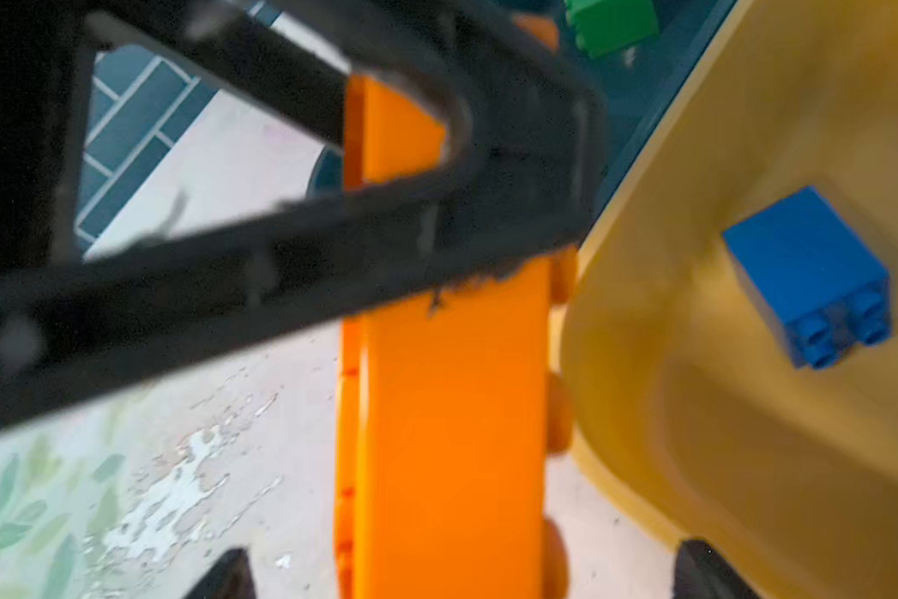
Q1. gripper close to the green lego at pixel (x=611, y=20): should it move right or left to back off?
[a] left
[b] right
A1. [a] left

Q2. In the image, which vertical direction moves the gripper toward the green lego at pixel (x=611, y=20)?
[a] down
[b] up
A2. [b] up

